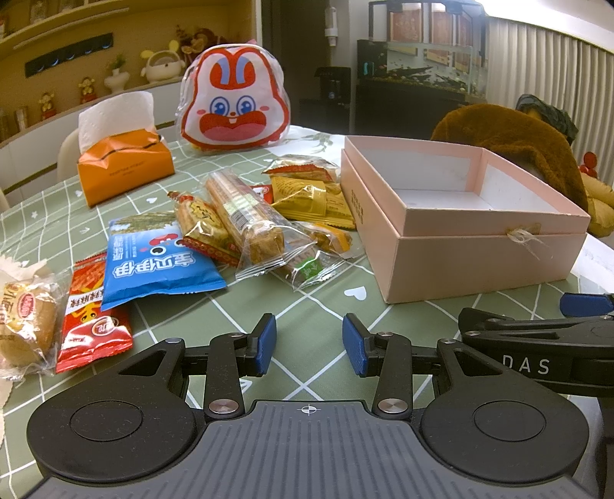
Could you tell me how far apart the surface at [143, 293] and the surface at [90, 144] really are? Use millimetres. Answer: 328
Please tell me the depth of the surface at [314, 357] as seen from the camera. Use millimetres. Answer: 151
At what distance from the camera does the surface at [90, 144] appear? Use millimetres. Answer: 320
What depth does the camera see the surface at [301, 10] at? Use millimetres. Answer: 1939
How far back from the lens is the surface at [395, 141]? Use millimetres. Answer: 308
Quick one: depth of the surface at [350, 108]? Use millimetres. Answer: 2136
From the camera's point of view, is the surface at [542, 280] more than 500 mm away? Answer: No
How far off is the surface at [143, 293] from whoever took this picture? Use millimetres. Answer: 170
